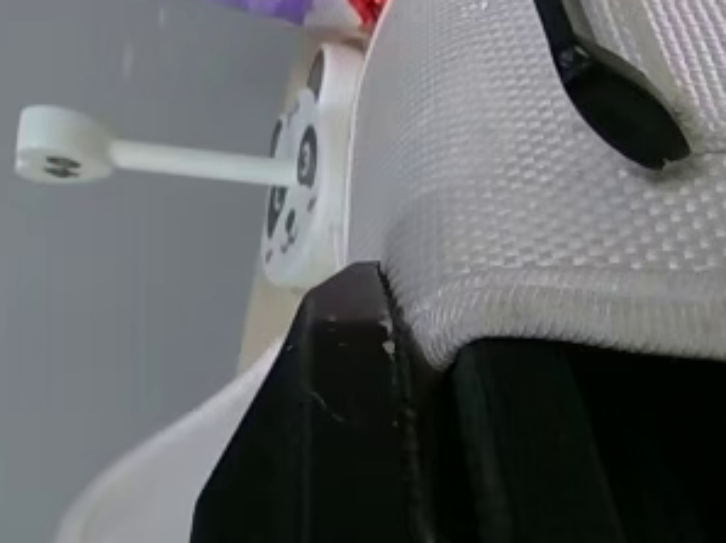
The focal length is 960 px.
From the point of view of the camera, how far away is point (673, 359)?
0.07 metres

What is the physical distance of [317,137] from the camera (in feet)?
1.30

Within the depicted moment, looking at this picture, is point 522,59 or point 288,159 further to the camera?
point 288,159

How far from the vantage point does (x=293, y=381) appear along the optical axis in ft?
0.23

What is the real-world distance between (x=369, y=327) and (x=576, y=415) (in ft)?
0.06

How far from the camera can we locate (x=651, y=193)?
0.234 ft

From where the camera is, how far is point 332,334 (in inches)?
2.94

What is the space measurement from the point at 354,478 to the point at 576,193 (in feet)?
0.09

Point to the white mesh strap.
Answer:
(707,93)

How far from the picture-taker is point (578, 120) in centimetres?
7.9

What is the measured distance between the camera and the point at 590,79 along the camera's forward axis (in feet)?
0.25

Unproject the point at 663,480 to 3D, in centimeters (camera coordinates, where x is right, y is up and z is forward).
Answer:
(1.9, -1.3, 6.3)

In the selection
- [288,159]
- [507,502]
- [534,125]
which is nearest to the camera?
[507,502]

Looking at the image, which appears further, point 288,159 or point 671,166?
point 288,159

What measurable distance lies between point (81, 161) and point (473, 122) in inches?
12.96

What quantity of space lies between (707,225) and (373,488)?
30 millimetres

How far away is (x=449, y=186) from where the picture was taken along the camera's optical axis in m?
0.08

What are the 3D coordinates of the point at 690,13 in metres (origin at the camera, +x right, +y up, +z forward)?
(0.029, 0.023, 0.086)
